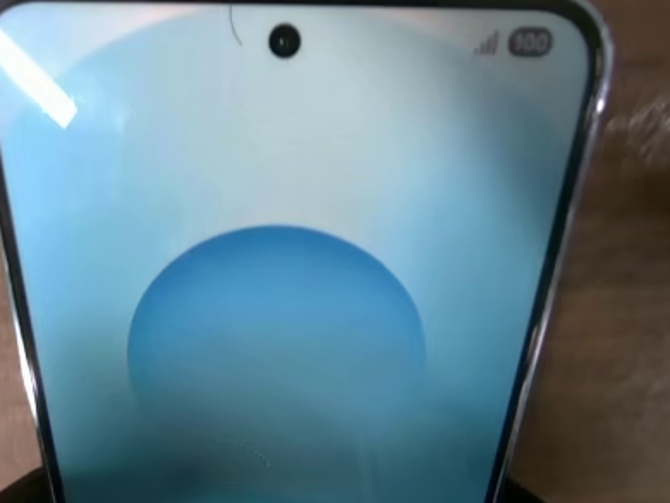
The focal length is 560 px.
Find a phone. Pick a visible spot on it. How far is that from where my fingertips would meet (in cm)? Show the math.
Where the fingertips would meet: at (268, 501), depth ~ 9.5 cm
Phone: at (286, 162), depth ~ 6.5 cm
Forward = object depth - fingertip depth = 6.5 - 9.5 = -3.0 cm
Right of the fingertips ~ 0.2 cm
Down from the fingertips ~ -5.0 cm
Distance = sqrt(forward**2 + right**2 + down**2) = sqrt((-3.0)**2 + 0.2**2 + (-5.0)**2) = 5.8 cm
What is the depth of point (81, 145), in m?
0.064
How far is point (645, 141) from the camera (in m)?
0.071
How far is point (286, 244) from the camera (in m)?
0.069
